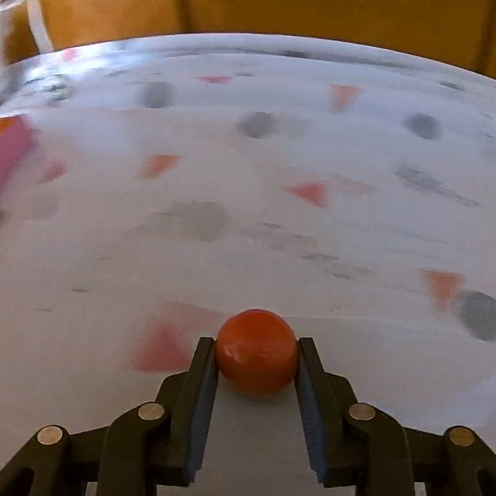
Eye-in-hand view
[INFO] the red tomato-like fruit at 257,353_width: 2.7 centimeters
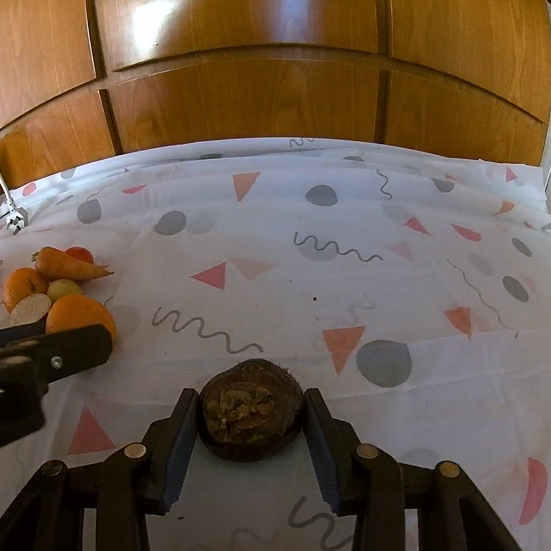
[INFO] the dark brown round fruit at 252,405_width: 4.1 centimeters
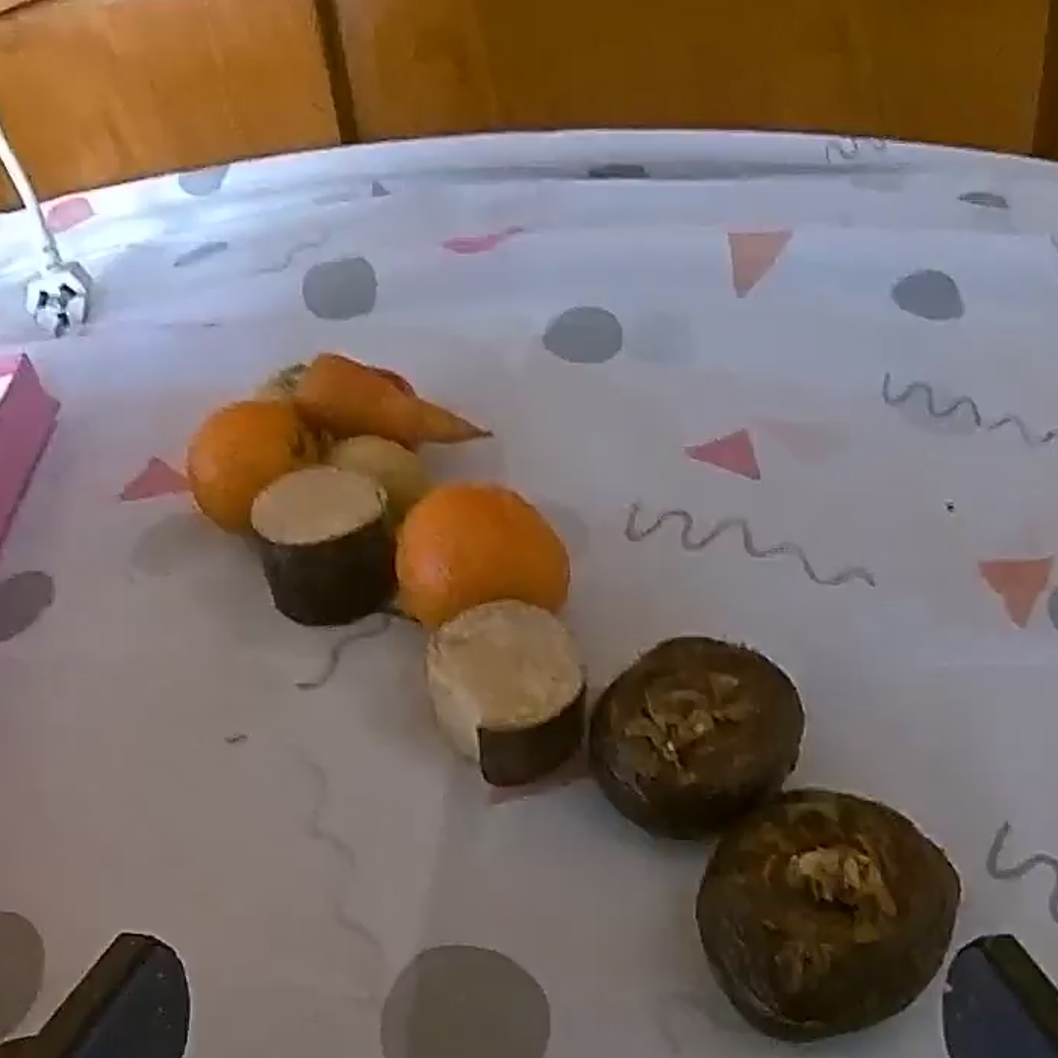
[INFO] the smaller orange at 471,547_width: 3.7 centimeters
